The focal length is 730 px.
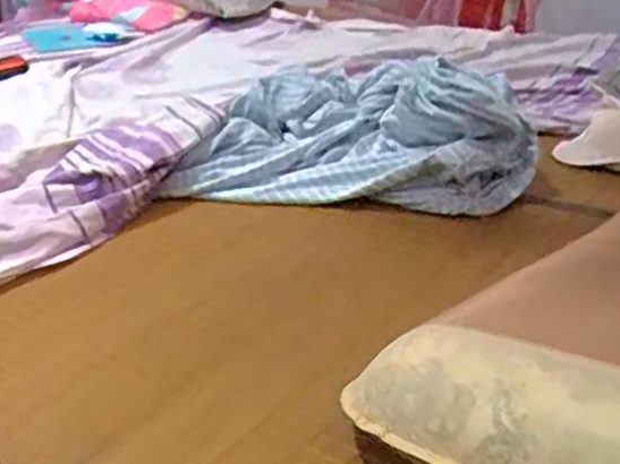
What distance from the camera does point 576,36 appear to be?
1.617 m

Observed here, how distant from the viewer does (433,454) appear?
0.491 meters

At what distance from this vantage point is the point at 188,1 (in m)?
1.927

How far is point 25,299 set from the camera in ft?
2.530

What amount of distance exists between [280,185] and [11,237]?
0.348 metres

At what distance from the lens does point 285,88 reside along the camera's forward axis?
1.179 m

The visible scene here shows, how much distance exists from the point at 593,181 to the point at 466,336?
22.57 inches

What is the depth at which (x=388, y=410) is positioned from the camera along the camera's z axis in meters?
0.535

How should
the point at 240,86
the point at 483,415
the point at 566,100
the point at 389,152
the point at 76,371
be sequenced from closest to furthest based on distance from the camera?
the point at 483,415, the point at 76,371, the point at 389,152, the point at 240,86, the point at 566,100

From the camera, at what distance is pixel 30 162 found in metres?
0.982

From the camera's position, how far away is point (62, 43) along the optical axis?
1815 millimetres

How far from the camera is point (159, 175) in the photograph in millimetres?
962

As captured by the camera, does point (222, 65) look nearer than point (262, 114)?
No

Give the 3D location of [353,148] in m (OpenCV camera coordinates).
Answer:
(0.060, -0.117, 1.016)

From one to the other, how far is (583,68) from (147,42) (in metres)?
0.983

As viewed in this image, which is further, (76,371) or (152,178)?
(152,178)

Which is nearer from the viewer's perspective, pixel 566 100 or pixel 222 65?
pixel 566 100

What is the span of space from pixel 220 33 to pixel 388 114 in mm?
986

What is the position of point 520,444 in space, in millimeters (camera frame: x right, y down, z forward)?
(132, 133, 455)

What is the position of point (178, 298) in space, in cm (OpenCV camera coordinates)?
(-13.9, 7.0, 76.4)

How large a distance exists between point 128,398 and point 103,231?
0.273 meters

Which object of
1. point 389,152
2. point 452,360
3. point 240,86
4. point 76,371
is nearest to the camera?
point 452,360

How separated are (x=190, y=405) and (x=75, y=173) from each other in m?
0.426
